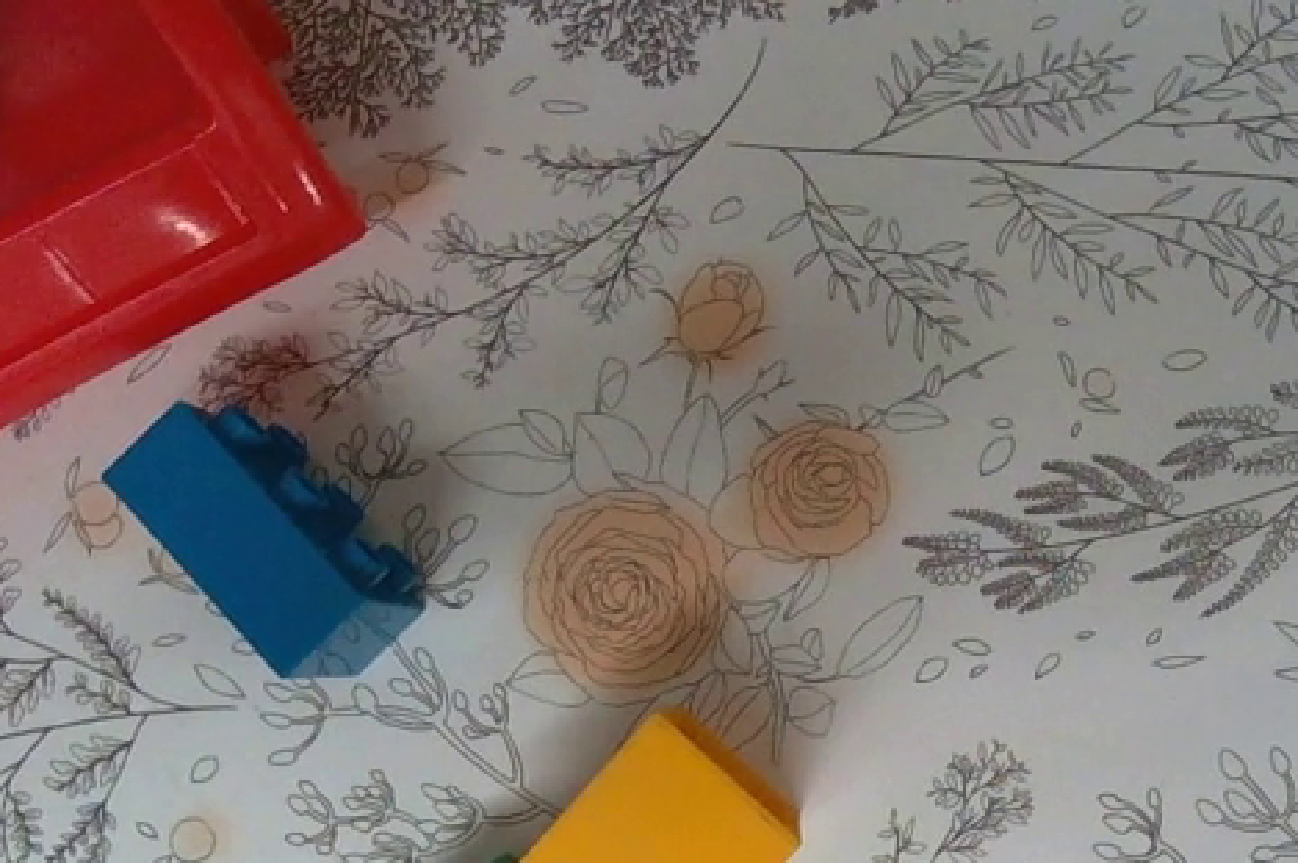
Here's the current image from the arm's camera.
The blue lego located at column 319, row 598 — how wide is it in reality, in centimetres?

about 2.7cm

Find the distance between the orange-yellow brick located at column 676, row 833 and the blue lego located at column 319, row 598. [centimetres]

about 7.0cm

Checking: how far is the blue lego located at column 319, row 598 from my camera right now, in centimetres?

about 17.8cm

How long is the blue lego located at column 319, row 598, in centimetres?

about 5.4cm

what depth is the orange-yellow brick located at column 676, row 833 at
[centimetres]

about 17.2cm

